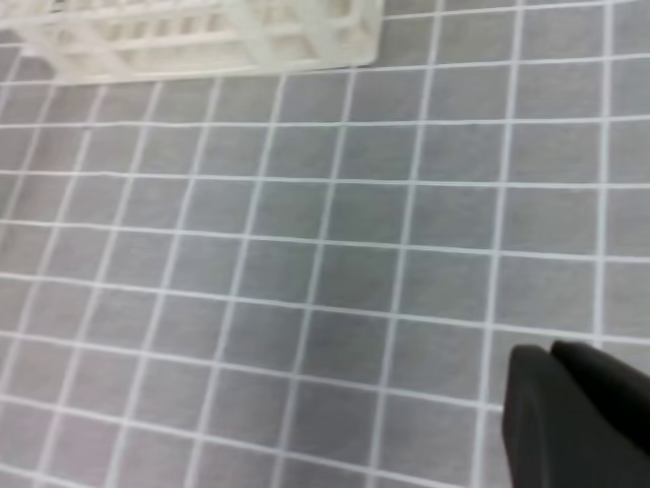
Q: How far back is pixel (x=127, y=201) relative to pixel (x=470, y=372), as seen by the camera?
A: 10.8 cm
Q: is pixel (x=203, y=413) nearer to camera compared to pixel (x=261, y=117)
Return a boolean.
A: true
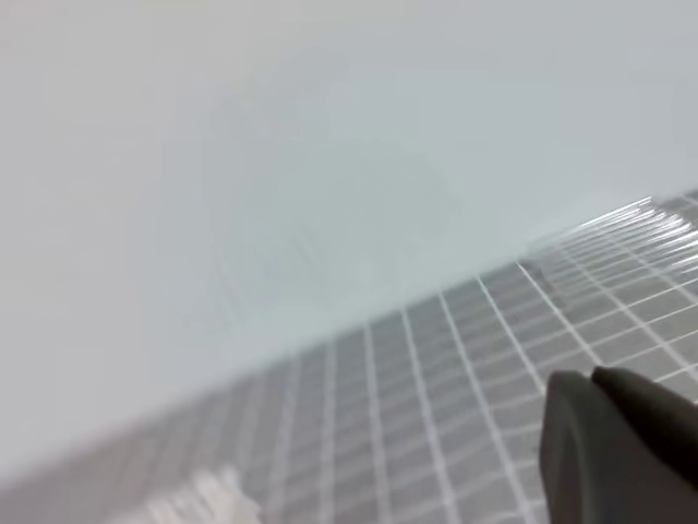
Q: How far back is pixel (x=93, y=300) relative to pixel (x=561, y=286), as seen by the camera?
A: 12.6 cm
Q: is pixel (x=129, y=310) nearer to camera compared to pixel (x=562, y=271)
Return a boolean.
A: false
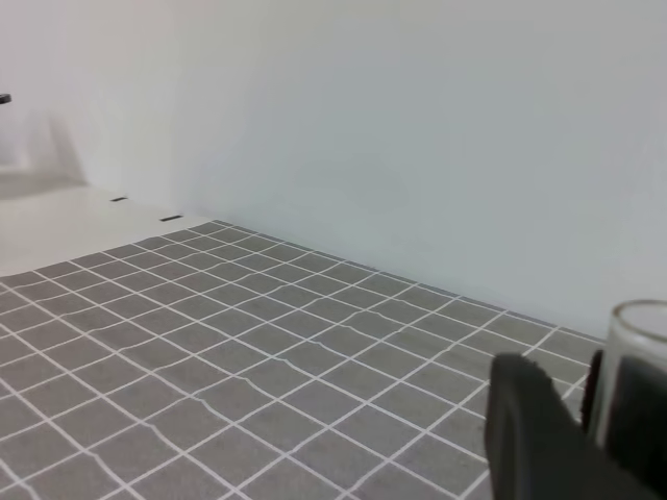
Q: How far back is pixel (x=99, y=138) relative to pixel (x=319, y=466), as seen by the camera?
A: 63.6 cm
Q: is pixel (x=645, y=236) nearer to camera compared to pixel (x=281, y=454)
Return a boolean.
A: false
